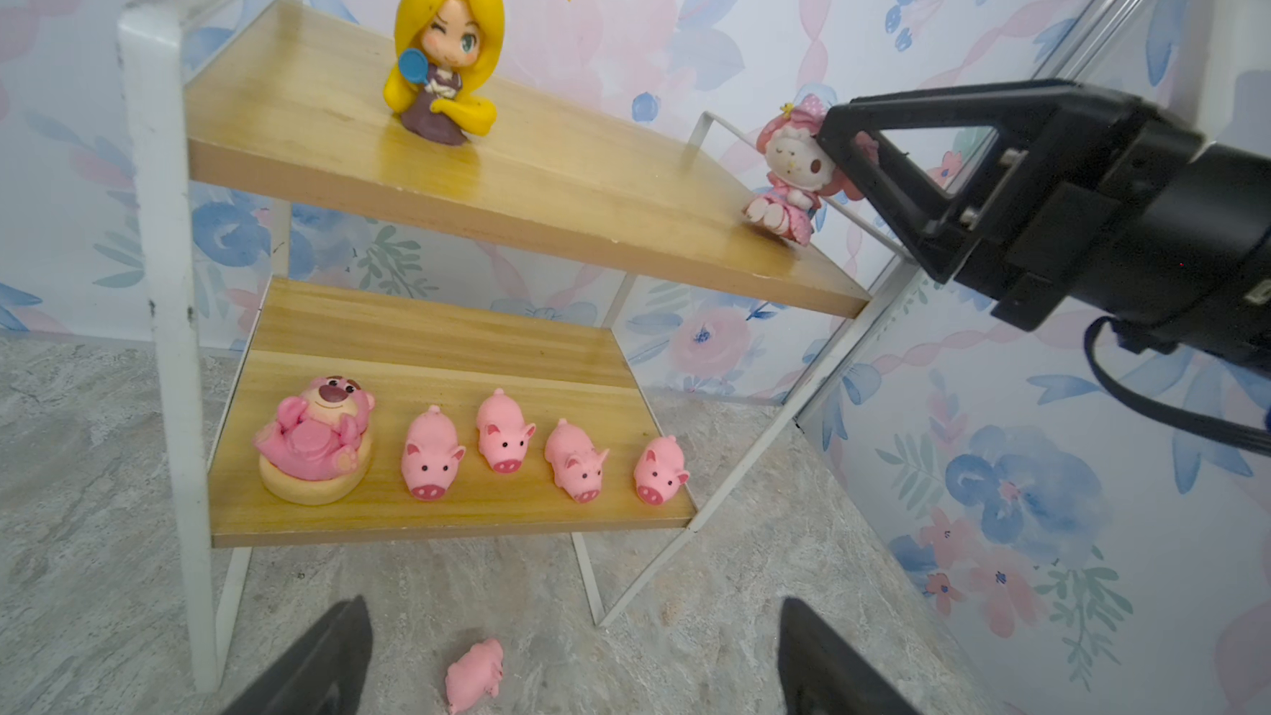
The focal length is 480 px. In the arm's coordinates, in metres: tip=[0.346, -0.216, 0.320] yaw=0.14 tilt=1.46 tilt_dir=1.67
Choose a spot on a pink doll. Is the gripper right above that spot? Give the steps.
Pink doll: at (787, 158)
Spot straight below the gripper: below the picture
Gap right in the picture ≈ 0.084 m
Gap up in the picture ≈ 0.187 m
Picture right, in the arm's axes = (cos(yaw), sin(yaw)) = (cos(0.14), sin(0.14)) = (0.990, 0.140)
Picture up, in the arm's axes = (-sin(yaw), cos(yaw)) = (-0.140, 0.990)
Move = gap right × picture right + gap up × picture up = 0.084 × (0.990, 0.140) + 0.187 × (-0.140, 0.990) = (0.057, 0.197) m
Target = tip + move = (0.346, -0.216) + (0.057, 0.197) = (0.403, -0.019) m
Length of the move = √(0.057² + 0.197²) = 0.205 m
Lined up (within 0.02 m)? 0.205 ≥ 0.02, so no
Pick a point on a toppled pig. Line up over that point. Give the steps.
Toppled pig: at (474, 676)
Spot straight below the gripper: below the picture
Gap right in the picture ≈ 0.032 m
Gap up in the picture ≈ 0.109 m
Picture right, in the arm's axes = (cos(yaw), sin(yaw)) = (cos(0.14), sin(0.14)) = (0.990, 0.140)
Picture up, in the arm's axes = (-sin(yaw), cos(yaw)) = (-0.140, 0.990)
Move = gap right × picture right + gap up × picture up = 0.032 × (0.990, 0.140) + 0.109 × (-0.140, 0.990) = (0.016, 0.112) m
Target = tip + move = (0.346, -0.216) + (0.016, 0.112) = (0.362, -0.104) m
Length of the move = √(0.016² + 0.112²) = 0.113 m
Already lined up (within 0.02 m)? 0.113 ≥ 0.02, so no
